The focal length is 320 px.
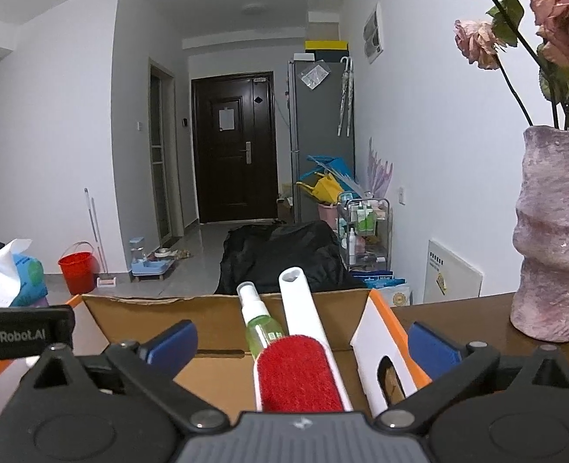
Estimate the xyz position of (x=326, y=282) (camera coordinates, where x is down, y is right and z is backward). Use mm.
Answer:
(204, 170, -1292)

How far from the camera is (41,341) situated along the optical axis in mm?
105

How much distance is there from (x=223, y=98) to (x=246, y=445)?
15.370 ft

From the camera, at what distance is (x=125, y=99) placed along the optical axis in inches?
96.60

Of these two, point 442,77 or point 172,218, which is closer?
point 442,77

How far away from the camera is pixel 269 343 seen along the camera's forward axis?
24.1cm

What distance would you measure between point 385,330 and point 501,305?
25.5 cm

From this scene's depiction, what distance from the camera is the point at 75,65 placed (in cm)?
207.3

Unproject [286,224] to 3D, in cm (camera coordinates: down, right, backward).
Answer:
(-2.9, 0.8, -145.3)

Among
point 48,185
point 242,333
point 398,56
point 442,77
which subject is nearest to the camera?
point 242,333

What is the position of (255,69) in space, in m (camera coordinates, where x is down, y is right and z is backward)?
(-2.254, -0.424, -4.122)

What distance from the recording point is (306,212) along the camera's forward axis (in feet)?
9.29

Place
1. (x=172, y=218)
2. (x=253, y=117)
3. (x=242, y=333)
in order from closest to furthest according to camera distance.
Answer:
1. (x=242, y=333)
2. (x=172, y=218)
3. (x=253, y=117)

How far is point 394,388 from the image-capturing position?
0.665 feet

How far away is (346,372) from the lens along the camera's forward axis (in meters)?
0.28

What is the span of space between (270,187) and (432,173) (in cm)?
344.1

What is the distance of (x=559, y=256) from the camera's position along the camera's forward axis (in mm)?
241

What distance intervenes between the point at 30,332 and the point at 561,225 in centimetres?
40.9

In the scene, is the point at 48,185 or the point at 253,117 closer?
the point at 48,185

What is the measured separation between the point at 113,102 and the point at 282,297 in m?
2.65

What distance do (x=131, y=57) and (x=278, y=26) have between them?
216.0 centimetres

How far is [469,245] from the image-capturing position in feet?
3.10

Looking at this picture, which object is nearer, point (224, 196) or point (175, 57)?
point (175, 57)
